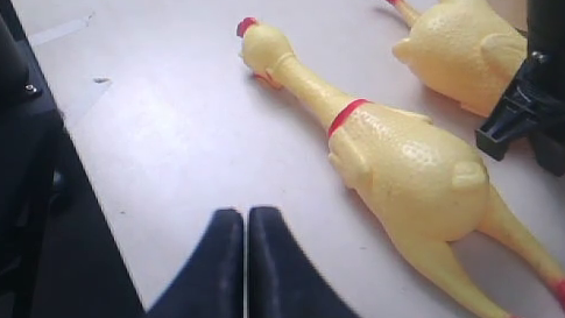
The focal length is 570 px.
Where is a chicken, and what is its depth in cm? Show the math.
Location: (424, 181)
Opposite edges: (380, 220), (468, 144)
Size in pixels = sqrt((468 - 380)^2 + (220 - 144)^2) = 116 px
True size: about 8.3 cm
Distance = focal length * true size / size in pixels = 570 * 8.3 / 116 = 40.8 cm
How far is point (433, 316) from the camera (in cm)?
39.8
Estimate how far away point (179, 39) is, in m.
0.614
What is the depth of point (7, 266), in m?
0.556
